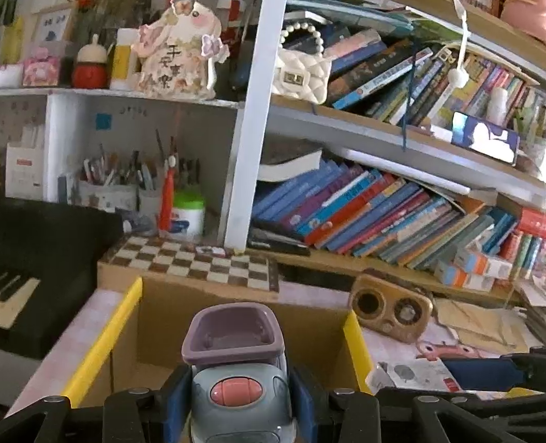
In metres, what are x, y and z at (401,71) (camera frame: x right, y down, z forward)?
(0.248, -0.296, 0.681)

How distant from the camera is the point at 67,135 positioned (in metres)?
0.765

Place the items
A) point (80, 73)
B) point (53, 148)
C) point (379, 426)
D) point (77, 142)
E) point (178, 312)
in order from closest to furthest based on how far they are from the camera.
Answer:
point (379, 426), point (178, 312), point (80, 73), point (53, 148), point (77, 142)

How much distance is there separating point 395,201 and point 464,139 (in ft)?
0.659

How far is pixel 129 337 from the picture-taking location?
36.4 centimetres

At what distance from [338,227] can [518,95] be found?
0.532 meters

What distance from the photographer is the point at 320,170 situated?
0.772 meters

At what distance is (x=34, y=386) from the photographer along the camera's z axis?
33.4 centimetres

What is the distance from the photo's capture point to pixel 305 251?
0.758 meters

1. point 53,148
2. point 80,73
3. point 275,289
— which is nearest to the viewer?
point 275,289

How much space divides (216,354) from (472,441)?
0.274 feet

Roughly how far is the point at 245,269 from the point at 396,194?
37.2 cm

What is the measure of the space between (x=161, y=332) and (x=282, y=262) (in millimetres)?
367

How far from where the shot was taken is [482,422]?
7.4cm

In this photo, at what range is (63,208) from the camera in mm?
680

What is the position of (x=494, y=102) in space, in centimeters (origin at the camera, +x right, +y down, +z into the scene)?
(47.3, -27.2, 70.5)

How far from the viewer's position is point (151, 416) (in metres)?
0.087

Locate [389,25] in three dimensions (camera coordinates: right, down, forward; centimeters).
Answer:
(21.6, -36.6, 62.2)

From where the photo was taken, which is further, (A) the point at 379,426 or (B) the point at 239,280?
(B) the point at 239,280

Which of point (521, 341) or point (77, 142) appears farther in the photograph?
point (77, 142)

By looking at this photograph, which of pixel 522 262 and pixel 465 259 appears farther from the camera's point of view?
pixel 522 262

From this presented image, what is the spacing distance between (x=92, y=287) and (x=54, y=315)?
0.111m

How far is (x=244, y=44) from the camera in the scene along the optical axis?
65.8cm
